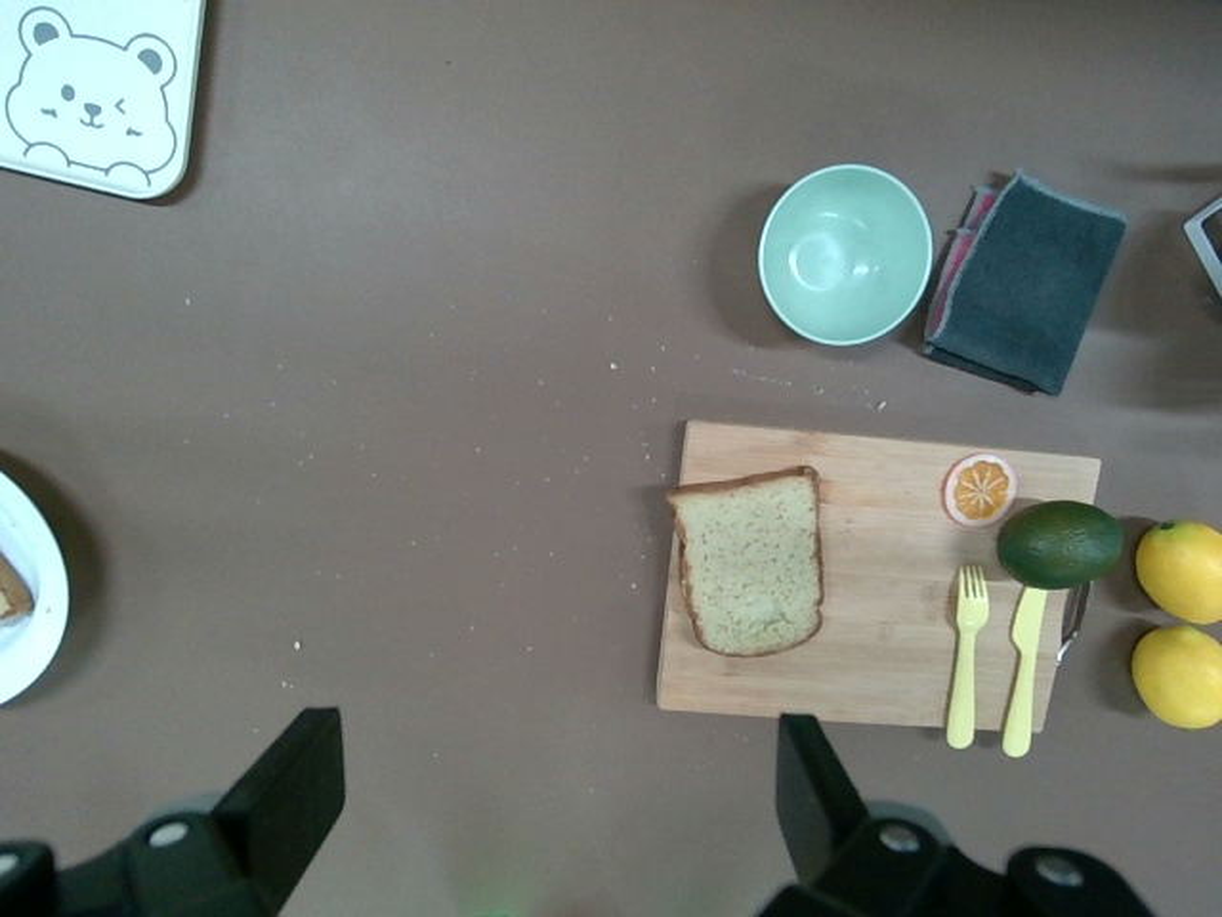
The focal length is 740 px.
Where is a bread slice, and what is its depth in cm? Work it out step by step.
Position in the image: (749, 530)
Edges: (741, 478), (768, 653)
Apparent size = sqrt((768 - 741)**2 + (653 - 478)**2) = 177 px
Actual size ~ 14.1 cm
Distance = focal length * actual size / apparent size = 740 * 14.1 / 177 = 58.9 cm
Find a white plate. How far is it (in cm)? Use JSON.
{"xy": [31, 639], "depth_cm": 56.6}
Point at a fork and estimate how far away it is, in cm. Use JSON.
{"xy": [974, 591], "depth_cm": 58.0}
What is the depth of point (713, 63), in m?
0.53
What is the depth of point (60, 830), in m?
0.62
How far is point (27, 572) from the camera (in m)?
0.57
